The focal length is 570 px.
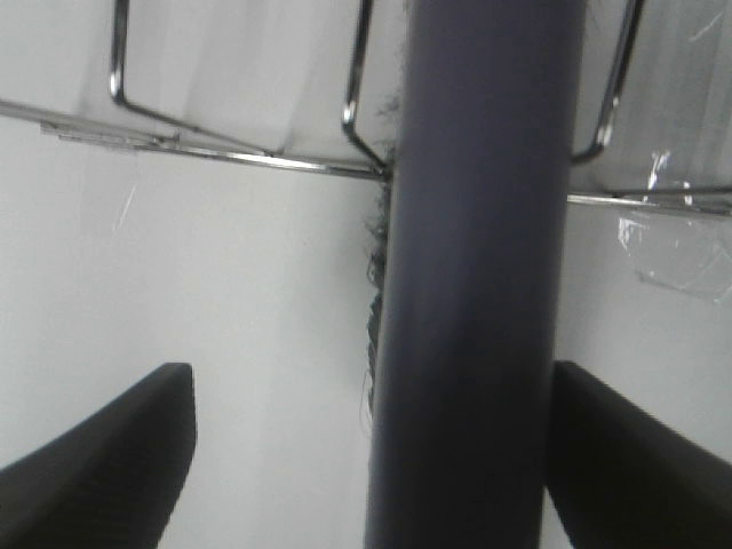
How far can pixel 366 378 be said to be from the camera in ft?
0.672

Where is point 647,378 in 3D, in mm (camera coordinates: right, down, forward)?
(95, 41, 194)

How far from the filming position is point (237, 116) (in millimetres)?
194

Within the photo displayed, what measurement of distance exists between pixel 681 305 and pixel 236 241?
151mm

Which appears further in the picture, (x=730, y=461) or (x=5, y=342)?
(x=5, y=342)

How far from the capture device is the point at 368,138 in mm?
191

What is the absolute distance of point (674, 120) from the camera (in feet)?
0.589

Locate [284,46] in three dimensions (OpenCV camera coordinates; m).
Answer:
(-0.027, -0.068, 0.189)

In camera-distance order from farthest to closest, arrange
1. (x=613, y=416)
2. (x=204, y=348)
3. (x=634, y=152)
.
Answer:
(x=204, y=348) → (x=634, y=152) → (x=613, y=416)

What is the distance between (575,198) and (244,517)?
16.7 cm

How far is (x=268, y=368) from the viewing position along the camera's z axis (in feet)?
0.683

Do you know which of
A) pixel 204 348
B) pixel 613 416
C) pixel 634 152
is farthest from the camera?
pixel 204 348

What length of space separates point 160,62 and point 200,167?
37 mm

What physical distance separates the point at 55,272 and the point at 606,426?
0.636ft

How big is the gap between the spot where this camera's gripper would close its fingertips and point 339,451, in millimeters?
99

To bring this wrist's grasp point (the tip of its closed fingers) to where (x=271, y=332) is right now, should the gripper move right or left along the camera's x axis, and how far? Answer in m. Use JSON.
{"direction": "left", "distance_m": 0.034}

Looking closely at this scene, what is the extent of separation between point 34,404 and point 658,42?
251mm

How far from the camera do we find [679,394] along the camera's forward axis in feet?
0.635

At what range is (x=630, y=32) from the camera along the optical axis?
0.175 meters

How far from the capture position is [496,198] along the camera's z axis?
0.092 metres

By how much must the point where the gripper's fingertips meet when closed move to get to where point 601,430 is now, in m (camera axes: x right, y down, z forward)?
(0.038, -0.002, -0.026)

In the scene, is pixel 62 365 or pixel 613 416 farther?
pixel 62 365

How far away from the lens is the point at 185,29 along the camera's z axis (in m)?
0.191

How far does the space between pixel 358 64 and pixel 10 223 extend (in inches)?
5.43

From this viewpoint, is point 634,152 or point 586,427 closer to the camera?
point 586,427

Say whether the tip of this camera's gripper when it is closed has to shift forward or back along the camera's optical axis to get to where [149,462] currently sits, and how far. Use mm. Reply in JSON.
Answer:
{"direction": "back", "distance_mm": 24}

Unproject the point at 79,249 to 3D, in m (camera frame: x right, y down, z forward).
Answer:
(-0.104, -0.002, 0.209)
